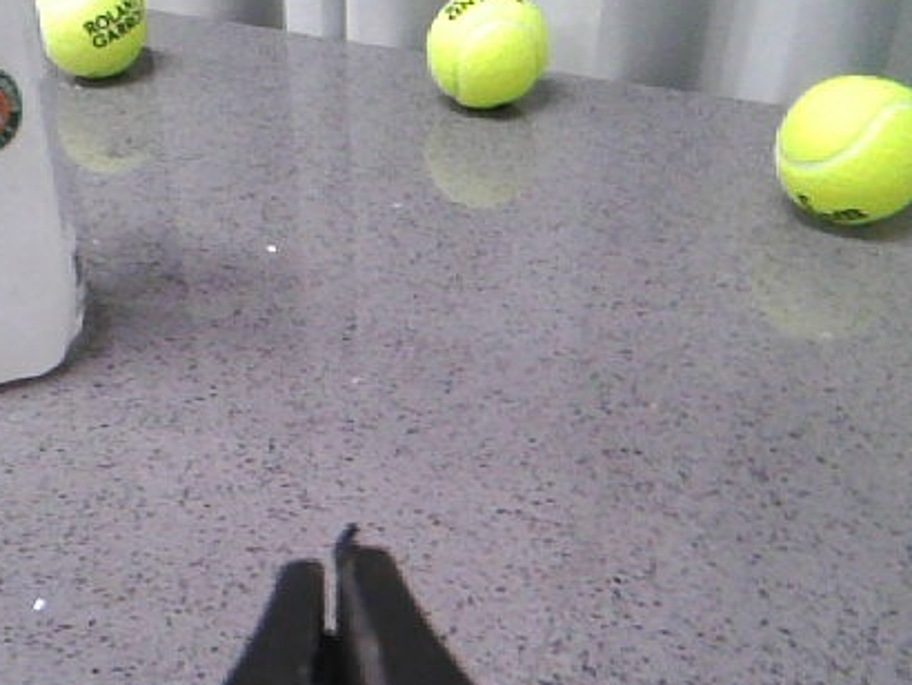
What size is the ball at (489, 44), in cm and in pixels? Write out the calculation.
Real size ≈ 6.7 cm
Opposite edges: (444, 90), (532, 2)
Size in the image = sqrt((532 - 444)^2 + (90 - 2)^2) = 124 px
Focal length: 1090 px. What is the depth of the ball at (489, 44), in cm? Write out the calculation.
Depth = focal length * real size / size in the image = 1090 * 6.7 / 124 = 58.9 cm
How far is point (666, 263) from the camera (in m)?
0.497
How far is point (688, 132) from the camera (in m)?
0.611
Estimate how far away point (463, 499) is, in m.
0.375
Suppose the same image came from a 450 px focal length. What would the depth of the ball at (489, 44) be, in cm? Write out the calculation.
Depth = focal length * real size / size in the image = 450 * 6.7 / 124 = 24.3 cm
